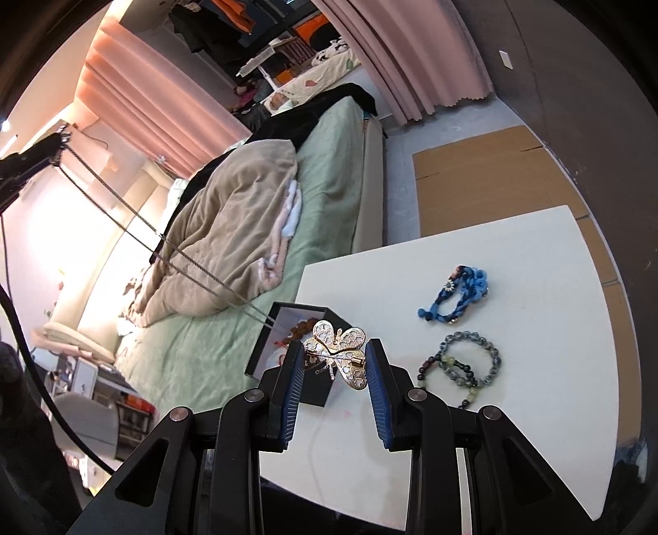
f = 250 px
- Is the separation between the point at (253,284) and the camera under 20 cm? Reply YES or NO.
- NO
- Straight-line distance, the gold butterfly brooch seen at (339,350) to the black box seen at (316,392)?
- 18.5 cm
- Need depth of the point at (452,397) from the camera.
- 21.6 cm
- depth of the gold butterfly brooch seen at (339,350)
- 12.9 cm
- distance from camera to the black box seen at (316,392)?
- 28.5 cm
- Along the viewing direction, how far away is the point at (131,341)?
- 117.3 cm
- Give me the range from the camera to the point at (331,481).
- 22.9 cm
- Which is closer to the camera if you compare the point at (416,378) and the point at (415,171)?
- the point at (416,378)
